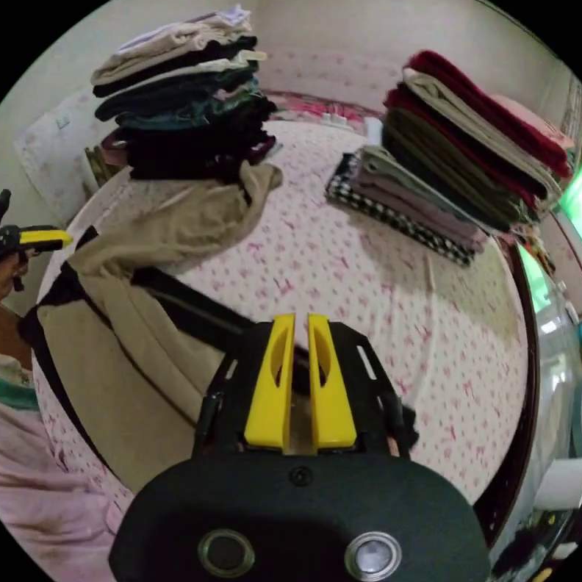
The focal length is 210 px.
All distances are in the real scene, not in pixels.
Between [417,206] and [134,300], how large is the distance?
22.92 inches

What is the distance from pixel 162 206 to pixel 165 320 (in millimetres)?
356

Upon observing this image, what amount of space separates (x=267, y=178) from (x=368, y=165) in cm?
24.1

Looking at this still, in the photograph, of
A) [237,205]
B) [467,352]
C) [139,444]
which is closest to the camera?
[139,444]

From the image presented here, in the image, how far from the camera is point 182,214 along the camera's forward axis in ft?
1.375

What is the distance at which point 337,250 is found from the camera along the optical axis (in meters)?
0.404

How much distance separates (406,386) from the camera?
271mm

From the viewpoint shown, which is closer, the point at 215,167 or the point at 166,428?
the point at 166,428

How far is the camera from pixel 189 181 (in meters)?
0.518

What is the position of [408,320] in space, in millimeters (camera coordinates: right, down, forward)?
(213, 48, 333)

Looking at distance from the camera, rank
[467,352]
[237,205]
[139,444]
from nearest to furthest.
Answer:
[139,444], [467,352], [237,205]

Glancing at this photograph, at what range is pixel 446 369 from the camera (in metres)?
0.287

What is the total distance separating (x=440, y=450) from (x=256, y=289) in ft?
1.368

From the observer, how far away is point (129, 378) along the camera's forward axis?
22.0 centimetres

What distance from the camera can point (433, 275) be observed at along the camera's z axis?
396 mm

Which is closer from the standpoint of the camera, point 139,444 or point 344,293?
point 139,444

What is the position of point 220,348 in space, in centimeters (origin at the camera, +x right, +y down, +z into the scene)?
(-10.0, 7.9, 27.3)

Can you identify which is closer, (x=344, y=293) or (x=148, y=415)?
(x=148, y=415)

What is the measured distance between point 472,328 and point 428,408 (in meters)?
0.219

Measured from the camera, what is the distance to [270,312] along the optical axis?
32.4 cm

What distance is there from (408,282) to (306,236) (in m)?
0.229

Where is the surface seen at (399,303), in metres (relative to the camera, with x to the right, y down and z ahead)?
(0.200, 0.018, 0.350)

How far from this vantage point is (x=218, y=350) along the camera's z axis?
27.1 centimetres
